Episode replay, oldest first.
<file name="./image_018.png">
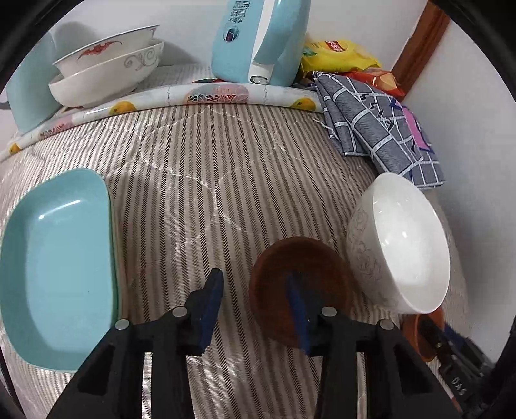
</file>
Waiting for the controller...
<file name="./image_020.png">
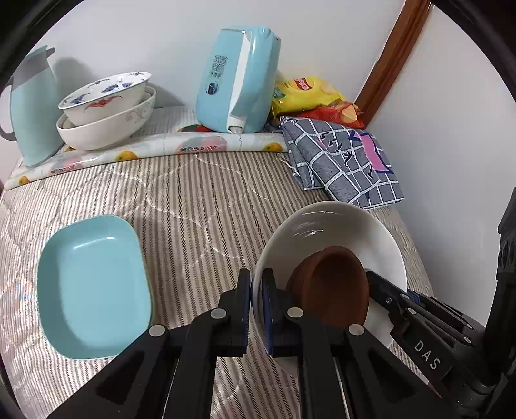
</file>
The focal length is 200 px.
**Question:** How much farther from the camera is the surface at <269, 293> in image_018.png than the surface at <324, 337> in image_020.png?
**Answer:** 5.7 centimeters

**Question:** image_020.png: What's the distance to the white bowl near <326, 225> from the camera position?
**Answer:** 13.9 centimeters

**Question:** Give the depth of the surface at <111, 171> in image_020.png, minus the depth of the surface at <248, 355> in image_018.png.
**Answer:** 12.6 centimeters

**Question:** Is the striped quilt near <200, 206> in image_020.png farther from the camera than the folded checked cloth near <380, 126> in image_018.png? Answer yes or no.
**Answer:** yes

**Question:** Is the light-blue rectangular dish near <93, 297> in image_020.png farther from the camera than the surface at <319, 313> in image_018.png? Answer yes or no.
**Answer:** yes

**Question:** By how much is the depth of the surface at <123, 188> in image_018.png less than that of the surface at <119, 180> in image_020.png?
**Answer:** 9.0 centimeters

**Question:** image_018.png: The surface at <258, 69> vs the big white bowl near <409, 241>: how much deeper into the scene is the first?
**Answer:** 5.6 centimeters

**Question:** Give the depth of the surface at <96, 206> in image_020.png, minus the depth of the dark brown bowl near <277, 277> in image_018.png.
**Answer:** 7.9 centimeters

